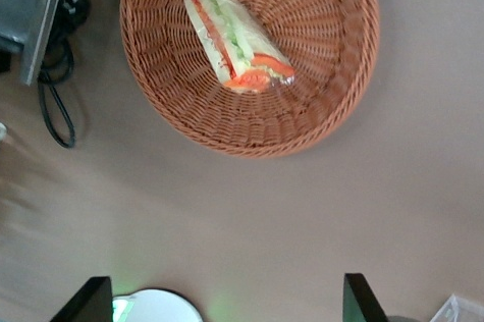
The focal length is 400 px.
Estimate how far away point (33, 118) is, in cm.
59.1
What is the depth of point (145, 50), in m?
0.477
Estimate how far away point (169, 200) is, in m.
0.616
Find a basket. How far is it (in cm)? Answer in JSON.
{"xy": [291, 117], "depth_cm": 50.7}
